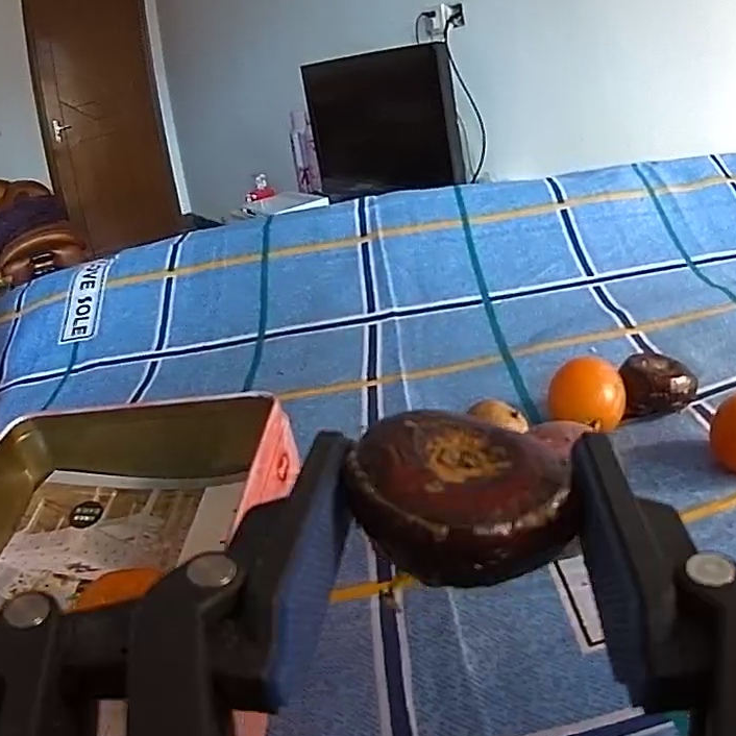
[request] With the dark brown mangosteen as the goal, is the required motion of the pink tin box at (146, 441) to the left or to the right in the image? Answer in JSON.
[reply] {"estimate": "right"}
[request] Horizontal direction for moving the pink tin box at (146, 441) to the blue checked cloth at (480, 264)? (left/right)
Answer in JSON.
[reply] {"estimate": "right"}
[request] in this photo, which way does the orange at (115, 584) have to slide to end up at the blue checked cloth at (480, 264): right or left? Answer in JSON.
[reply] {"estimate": "right"}
